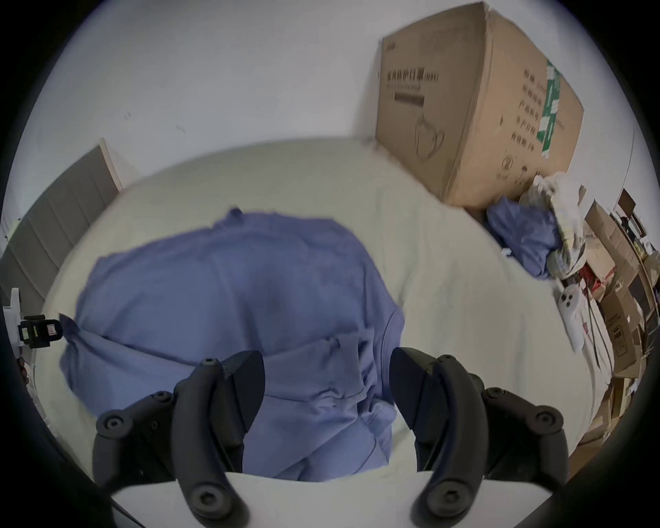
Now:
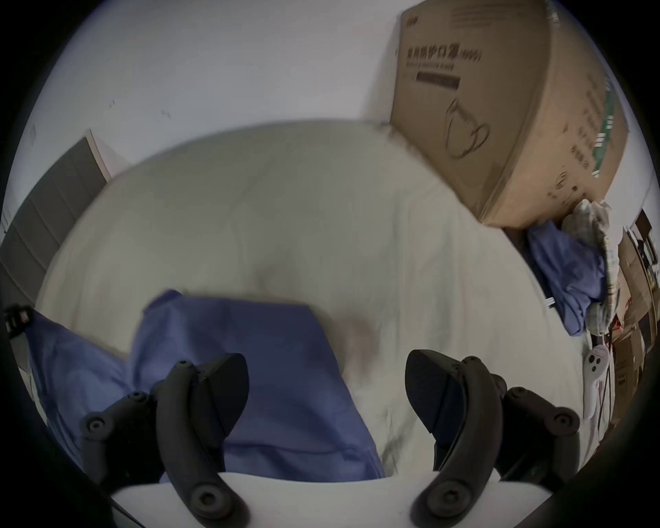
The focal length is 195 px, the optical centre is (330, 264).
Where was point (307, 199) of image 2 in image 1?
[317, 192]
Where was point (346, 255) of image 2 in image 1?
[347, 220]
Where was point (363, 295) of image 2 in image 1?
[360, 238]
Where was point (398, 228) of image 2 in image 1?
[380, 206]
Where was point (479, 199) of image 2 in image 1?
[440, 188]
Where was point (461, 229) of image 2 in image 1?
[426, 206]
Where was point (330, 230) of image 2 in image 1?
[335, 208]
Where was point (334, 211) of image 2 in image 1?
[337, 198]
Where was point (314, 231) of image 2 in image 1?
[325, 208]
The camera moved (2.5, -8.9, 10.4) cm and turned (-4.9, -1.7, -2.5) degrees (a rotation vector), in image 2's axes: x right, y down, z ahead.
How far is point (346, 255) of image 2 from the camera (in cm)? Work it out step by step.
Same point in image 1: (347, 220)
Lens distortion: small
Corrected for the turn = (347, 220) rotated by (4.9, 1.7, 2.5) degrees = (356, 203)
Disparity in y = 203 - 255 = -52 px
Pixels from centre = 203 - 264 = -61 px
Depth = (focal length * move down - pixels from centre * move ahead) / disparity = (195 * (-8.9) - (-61) * 10.4) / (-52) = (-1735.5 - (-634.4)) / (-52) = -1101.1 / (-52) = 21.2 cm
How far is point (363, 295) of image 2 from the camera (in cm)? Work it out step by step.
Same point in image 1: (360, 238)
Lens distortion: small
Corrected for the turn = (360, 238) rotated by (4.9, 1.7, 2.5) degrees = (368, 222)
Disparity in y = 222 - 295 = -73 px
Pixels from centre = 222 - 264 = -42 px
Depth = (focal length * move down - pixels from centre * move ahead) / disparity = (195 * (-8.9) - (-42) * 10.4) / (-73) = (-1735.5 - (-436.8)) / (-73) = -1298.7 / (-73) = 17.8 cm
